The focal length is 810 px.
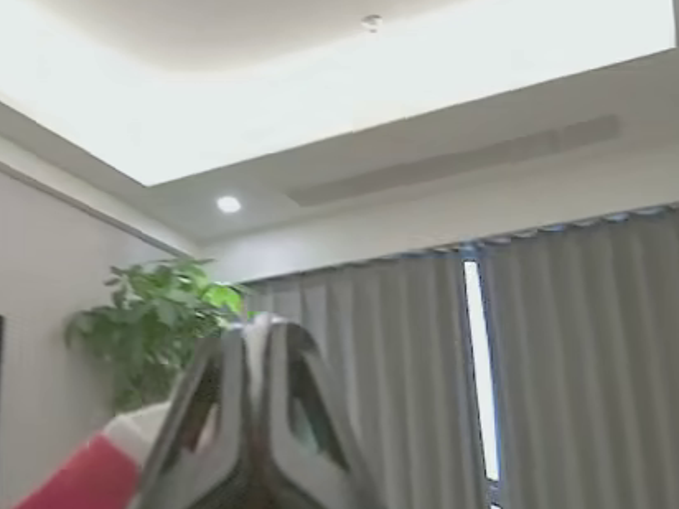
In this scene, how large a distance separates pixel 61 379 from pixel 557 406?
81.87 inches

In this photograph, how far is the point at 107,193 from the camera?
3.673 m

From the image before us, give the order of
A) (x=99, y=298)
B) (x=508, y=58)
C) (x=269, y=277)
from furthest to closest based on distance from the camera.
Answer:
1. (x=269, y=277)
2. (x=99, y=298)
3. (x=508, y=58)

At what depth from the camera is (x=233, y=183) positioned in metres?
3.743

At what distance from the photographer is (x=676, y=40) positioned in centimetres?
292.4

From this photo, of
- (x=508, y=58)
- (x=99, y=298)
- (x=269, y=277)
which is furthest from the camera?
(x=269, y=277)

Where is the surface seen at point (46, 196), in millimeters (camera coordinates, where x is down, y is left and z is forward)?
(-246, 1242, 3356)

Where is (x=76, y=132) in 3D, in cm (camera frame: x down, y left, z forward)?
(-49.9, 107.5, 325.2)

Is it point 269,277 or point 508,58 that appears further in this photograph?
point 269,277

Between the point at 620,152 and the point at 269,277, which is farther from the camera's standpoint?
the point at 269,277

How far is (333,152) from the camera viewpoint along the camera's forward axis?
3.515 meters

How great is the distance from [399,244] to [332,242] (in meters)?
0.354

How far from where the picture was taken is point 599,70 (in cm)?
306.0

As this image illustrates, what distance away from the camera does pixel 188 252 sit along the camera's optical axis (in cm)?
428.6

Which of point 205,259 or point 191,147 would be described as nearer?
point 191,147

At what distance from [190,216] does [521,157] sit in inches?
63.63

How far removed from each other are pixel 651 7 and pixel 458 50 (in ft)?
2.207

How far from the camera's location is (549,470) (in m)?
3.473

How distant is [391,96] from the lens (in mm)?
3257

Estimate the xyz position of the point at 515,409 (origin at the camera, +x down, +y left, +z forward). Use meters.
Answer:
(0.673, -0.749, 3.598)

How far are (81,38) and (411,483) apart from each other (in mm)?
2318

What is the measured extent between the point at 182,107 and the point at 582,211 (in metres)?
1.783

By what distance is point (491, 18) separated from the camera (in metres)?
2.957
